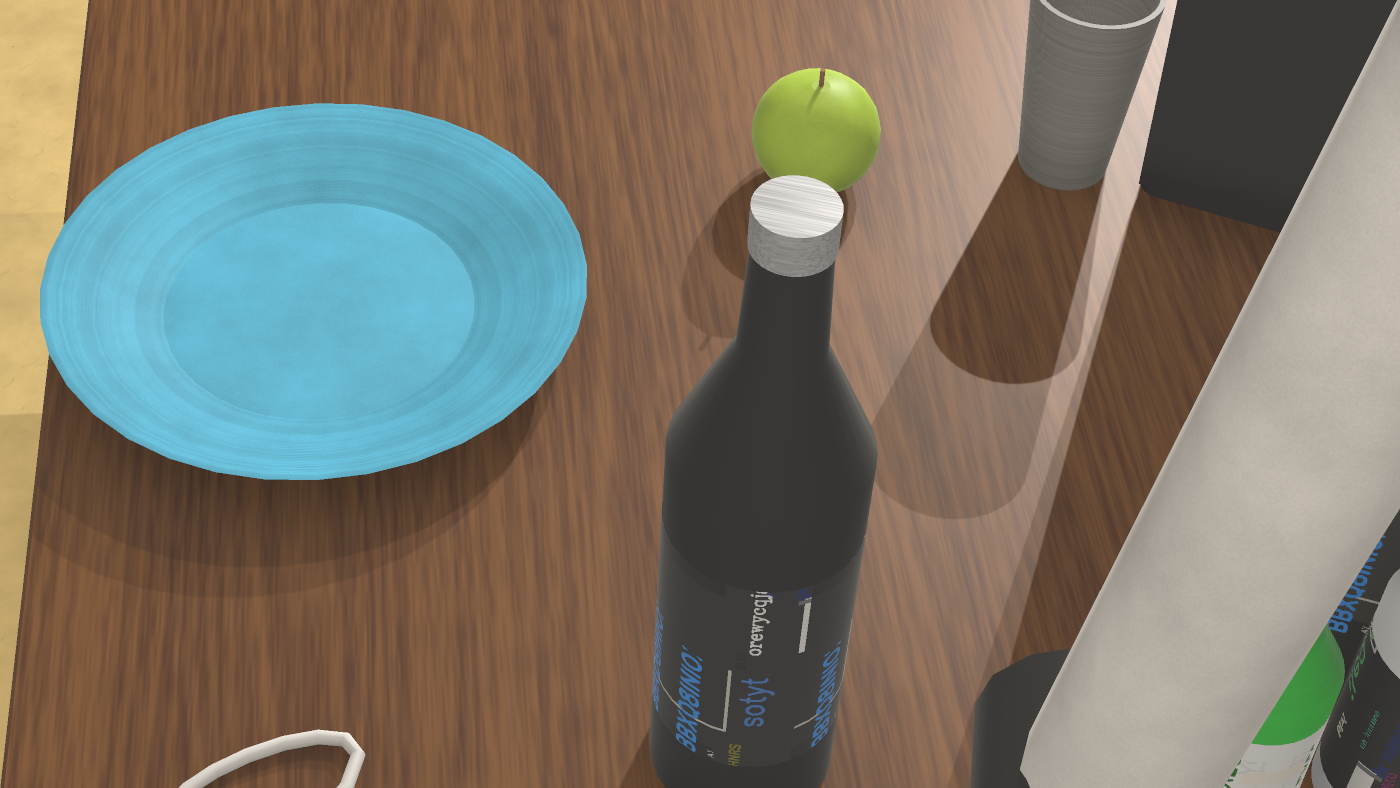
Of the plate at (313, 291) and the bottle at (763, 522), is the latter farther from the camera? True or false?
=> False.
At what distance from the camera does the point at (502, 173) appear? (in millimeters) A rough figure will do.
=> 1161
Check which of the point at (1125, 554) and the point at (146, 689) is farther from the camera.
=> point at (146, 689)
Q: distance between the bottle at (763, 522) and the plate at (313, 291)? (in millimeters) A rough figure will do.
=> 401
What's the camera depth reading for the point at (1169, 633)? (in millimeters) A rough figure will do.
=> 642
The point at (712, 650) or the point at (104, 233): which one is farther away from the camera?
=> point at (104, 233)
